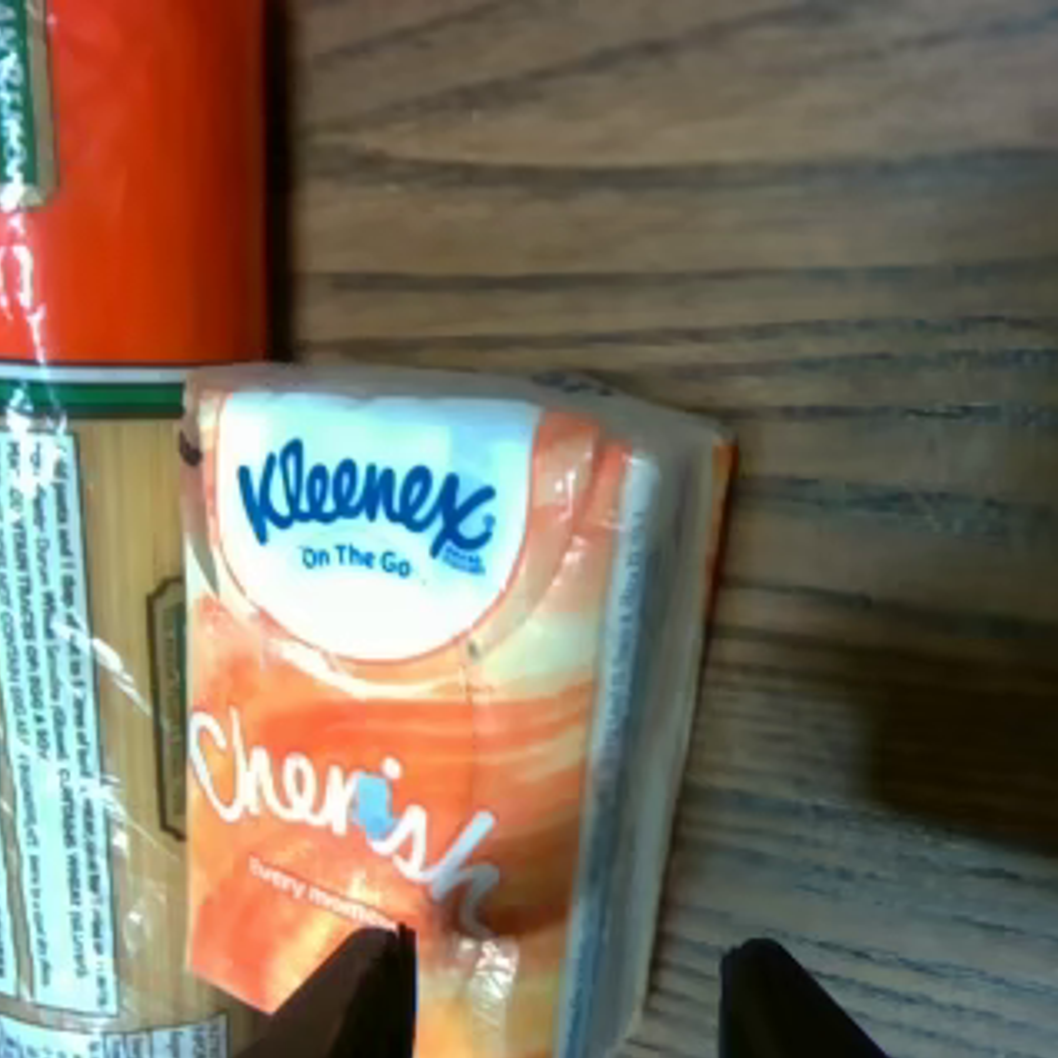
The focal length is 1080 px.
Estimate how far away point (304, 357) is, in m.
0.134
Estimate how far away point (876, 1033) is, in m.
0.118
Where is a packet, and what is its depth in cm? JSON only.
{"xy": [457, 527], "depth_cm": 9.3}
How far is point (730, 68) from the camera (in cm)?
10.3
